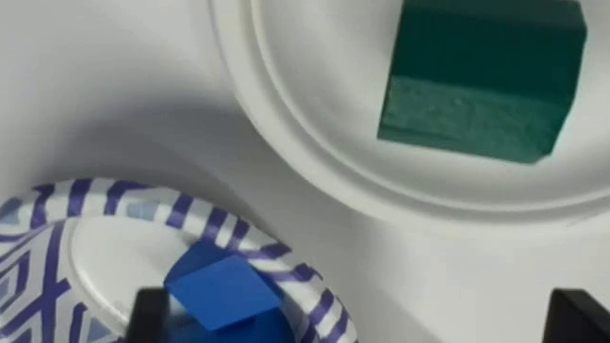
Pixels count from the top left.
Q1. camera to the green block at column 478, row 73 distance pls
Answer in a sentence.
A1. The green block at column 478, row 73 sits about 171mm away.

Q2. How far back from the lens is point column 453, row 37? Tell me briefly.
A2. About 174mm.

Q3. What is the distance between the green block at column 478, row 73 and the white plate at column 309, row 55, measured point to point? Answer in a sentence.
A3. I'd say 51mm.

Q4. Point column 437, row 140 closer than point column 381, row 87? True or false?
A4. True

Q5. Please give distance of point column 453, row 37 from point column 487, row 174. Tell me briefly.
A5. ~57mm

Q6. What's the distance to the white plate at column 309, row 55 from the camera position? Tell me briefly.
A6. Around 201mm.

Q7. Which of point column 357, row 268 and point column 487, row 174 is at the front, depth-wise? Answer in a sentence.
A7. The closer one is point column 487, row 174.

